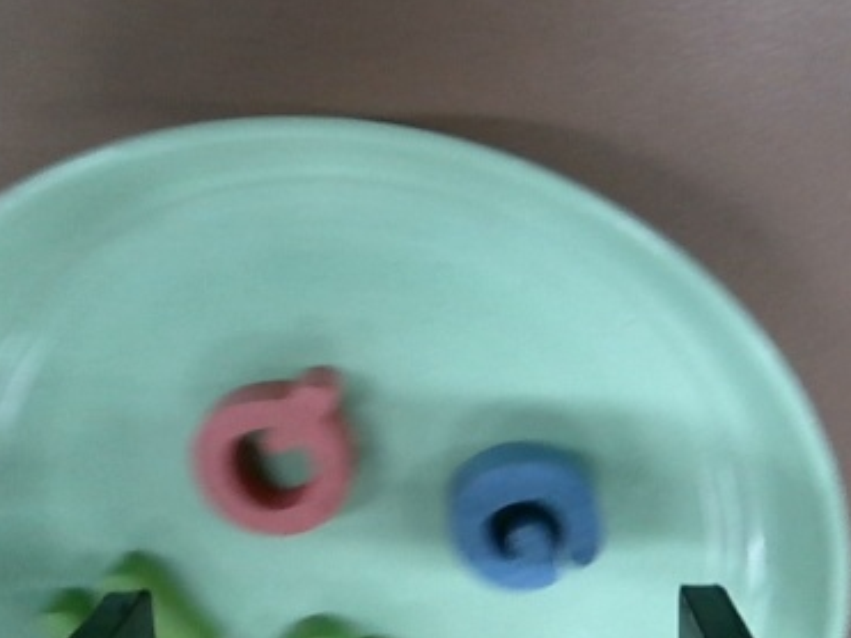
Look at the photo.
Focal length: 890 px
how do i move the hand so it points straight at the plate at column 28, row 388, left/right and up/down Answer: Correction is 7.9 cm left and 3.6 cm up.
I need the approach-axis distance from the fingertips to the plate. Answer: 2.0 cm from the fingertips.
